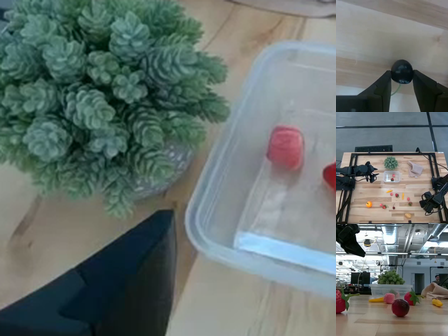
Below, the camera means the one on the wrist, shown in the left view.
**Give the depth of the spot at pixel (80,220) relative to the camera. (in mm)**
340 mm

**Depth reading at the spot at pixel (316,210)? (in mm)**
306 mm

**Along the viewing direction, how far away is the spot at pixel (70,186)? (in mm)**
259 mm

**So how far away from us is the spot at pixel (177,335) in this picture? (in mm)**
282 mm

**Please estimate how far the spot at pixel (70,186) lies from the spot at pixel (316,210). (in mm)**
160 mm

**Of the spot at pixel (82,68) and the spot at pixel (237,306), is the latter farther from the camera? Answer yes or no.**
yes

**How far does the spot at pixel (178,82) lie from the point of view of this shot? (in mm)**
254 mm

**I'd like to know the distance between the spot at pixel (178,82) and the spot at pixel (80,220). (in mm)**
137 mm

